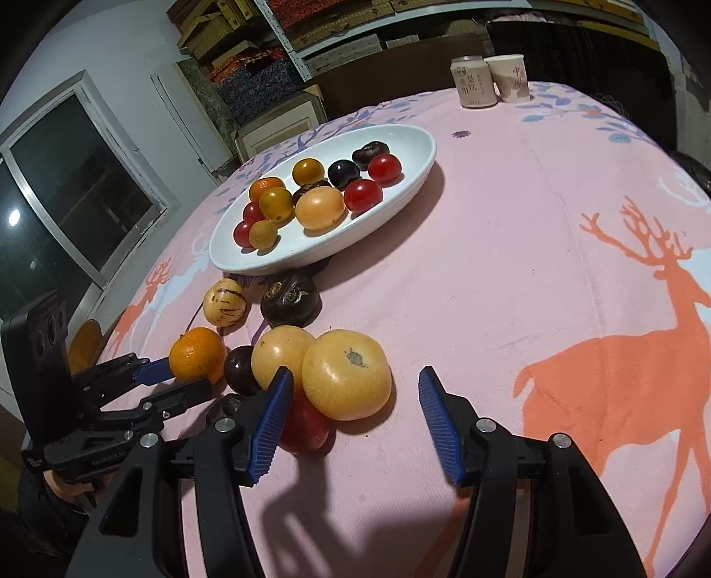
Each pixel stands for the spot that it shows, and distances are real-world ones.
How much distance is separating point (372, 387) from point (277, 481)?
7.8cm

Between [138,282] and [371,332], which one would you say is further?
[138,282]

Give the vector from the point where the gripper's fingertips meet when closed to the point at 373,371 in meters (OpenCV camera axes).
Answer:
(0.006, -0.008, -0.016)

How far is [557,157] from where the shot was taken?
182 millimetres

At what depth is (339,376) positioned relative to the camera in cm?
11.1

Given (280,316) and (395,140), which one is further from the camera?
(395,140)

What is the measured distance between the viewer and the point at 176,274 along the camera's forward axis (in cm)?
35.0

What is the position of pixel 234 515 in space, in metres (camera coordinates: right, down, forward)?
(-0.027, 0.047, 0.042)

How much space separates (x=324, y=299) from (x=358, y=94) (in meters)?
1.314

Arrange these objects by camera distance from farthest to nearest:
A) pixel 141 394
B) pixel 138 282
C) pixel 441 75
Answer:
pixel 138 282 → pixel 441 75 → pixel 141 394

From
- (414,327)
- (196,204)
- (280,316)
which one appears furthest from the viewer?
(196,204)

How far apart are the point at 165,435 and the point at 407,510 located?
0.202 meters

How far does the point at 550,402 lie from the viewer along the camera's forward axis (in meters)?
0.092

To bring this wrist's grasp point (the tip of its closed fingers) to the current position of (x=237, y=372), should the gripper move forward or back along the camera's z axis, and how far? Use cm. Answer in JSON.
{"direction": "forward", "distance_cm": 2.0}

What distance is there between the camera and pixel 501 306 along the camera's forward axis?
131mm

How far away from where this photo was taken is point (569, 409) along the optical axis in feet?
0.279

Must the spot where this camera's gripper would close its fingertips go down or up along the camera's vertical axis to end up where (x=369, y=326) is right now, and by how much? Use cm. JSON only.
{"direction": "up", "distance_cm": 2.3}

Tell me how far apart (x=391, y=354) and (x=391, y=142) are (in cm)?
25.7

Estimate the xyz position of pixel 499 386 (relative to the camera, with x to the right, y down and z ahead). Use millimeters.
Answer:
(64, 37, 108)

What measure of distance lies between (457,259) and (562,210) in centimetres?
9.5

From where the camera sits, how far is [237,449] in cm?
6.5

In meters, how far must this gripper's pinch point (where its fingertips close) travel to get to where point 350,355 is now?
0.020

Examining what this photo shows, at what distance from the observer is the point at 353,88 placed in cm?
102.1

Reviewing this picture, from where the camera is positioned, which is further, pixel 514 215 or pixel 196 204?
pixel 196 204

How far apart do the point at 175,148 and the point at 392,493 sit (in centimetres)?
172.2

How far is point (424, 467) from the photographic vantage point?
10.0cm

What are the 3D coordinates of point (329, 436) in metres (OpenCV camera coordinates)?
(-0.014, 0.068, 0.127)
